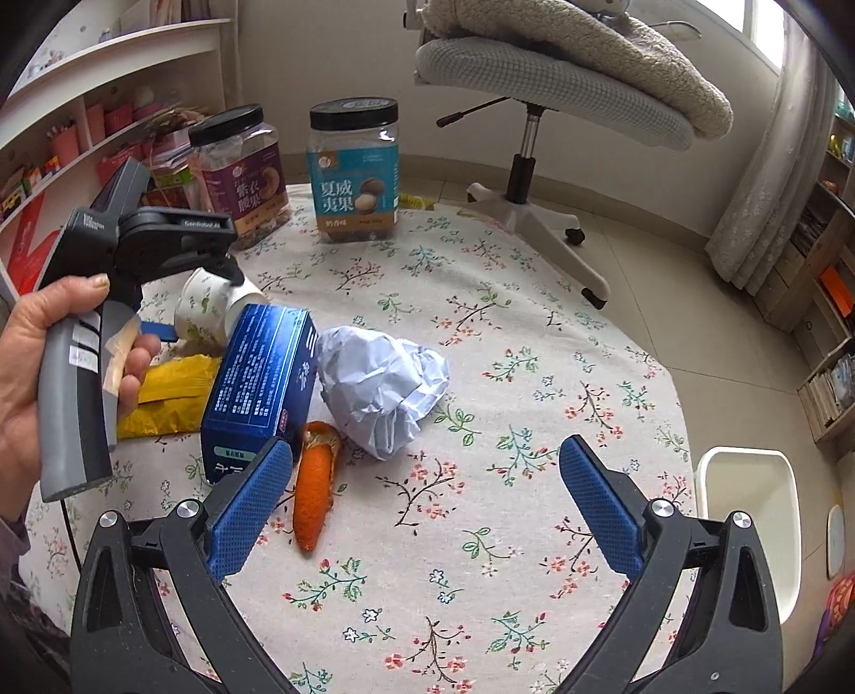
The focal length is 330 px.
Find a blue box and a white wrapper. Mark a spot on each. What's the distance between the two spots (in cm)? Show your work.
Blue box: pixel (259, 399), depth ≈ 18.9 cm
White wrapper: pixel (381, 381), depth ≈ 17.8 cm
Offset across the image ≈ 8.2 cm
Depth offset = 18.9 - 17.8 = 1.1 cm
Straight-line distance = sqrt(offset across the image^2 + depth offset^2) = sqrt(8.2^2 + 1.1^2) = 8.3 cm
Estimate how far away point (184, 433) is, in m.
0.202
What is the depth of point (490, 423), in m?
0.235
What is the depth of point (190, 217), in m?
0.158
